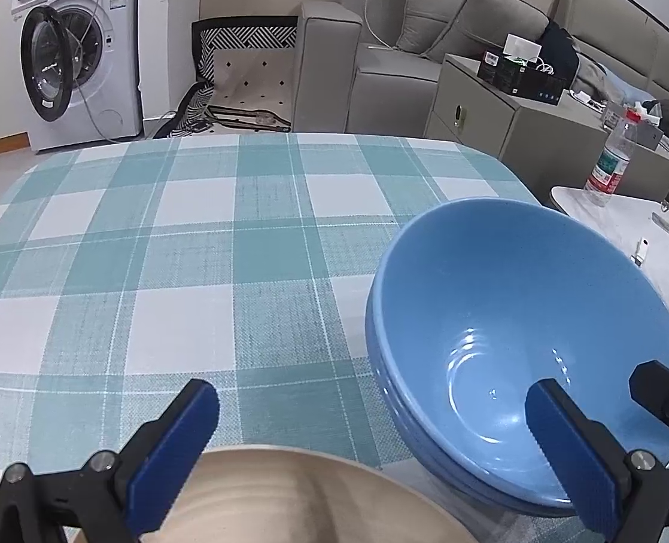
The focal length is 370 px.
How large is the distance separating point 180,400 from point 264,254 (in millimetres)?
208

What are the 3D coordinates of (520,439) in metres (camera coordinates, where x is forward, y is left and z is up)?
(0.174, -0.104, -0.097)

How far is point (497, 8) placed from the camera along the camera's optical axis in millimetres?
1053

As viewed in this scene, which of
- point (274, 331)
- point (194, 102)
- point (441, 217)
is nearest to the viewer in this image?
point (441, 217)

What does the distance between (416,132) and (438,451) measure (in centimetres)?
132.1

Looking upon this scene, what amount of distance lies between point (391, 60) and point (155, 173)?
1.21m

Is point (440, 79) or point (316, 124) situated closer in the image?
point (440, 79)

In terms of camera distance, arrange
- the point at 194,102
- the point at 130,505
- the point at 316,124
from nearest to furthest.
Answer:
1. the point at 130,505
2. the point at 316,124
3. the point at 194,102

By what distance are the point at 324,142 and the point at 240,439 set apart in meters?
0.37

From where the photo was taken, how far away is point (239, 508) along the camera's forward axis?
148 mm

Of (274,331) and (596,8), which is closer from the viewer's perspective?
(274,331)

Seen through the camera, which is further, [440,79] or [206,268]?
[440,79]

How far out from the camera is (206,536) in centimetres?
13.6

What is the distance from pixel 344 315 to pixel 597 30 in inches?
95.61

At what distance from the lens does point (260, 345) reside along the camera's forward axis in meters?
0.23

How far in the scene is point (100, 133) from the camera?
1.26 m

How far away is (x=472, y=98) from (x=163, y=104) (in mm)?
1206

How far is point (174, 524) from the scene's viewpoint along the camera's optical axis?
135 mm

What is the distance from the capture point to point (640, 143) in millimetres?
671

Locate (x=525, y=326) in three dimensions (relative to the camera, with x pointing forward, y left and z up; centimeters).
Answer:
(20.8, -12.0, -3.5)

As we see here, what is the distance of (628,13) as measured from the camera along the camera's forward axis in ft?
4.32

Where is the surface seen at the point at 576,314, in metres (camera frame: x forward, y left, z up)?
(0.191, -0.149, -0.027)

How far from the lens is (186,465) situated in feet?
0.28
